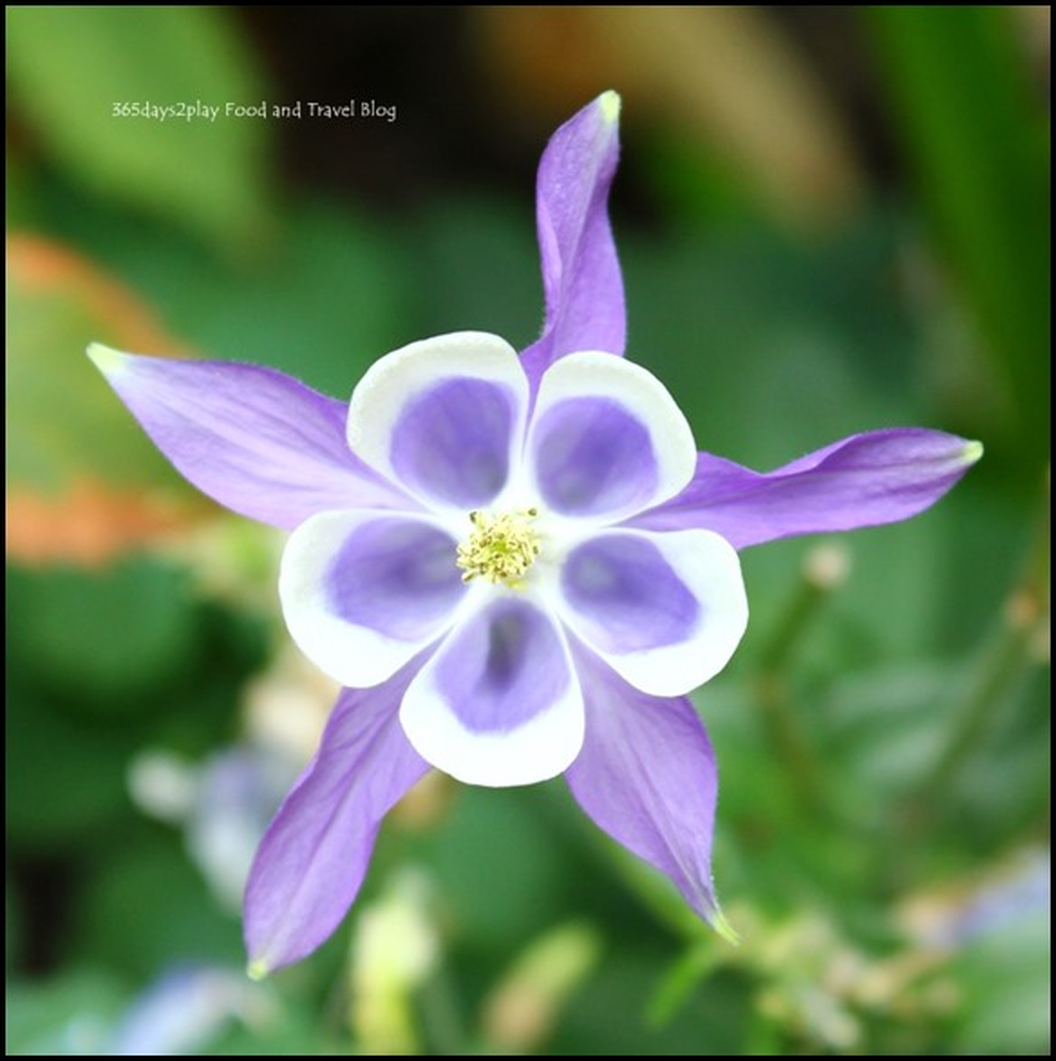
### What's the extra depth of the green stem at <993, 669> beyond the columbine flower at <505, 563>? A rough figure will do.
approximately 3 centimetres

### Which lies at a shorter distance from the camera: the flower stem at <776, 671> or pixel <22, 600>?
the flower stem at <776, 671>

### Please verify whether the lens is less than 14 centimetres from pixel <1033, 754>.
no

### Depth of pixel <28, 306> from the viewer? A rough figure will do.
approximately 27 centimetres

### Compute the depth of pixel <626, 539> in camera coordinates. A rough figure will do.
approximately 19 centimetres

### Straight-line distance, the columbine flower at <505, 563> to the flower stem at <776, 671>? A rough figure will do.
approximately 4 centimetres

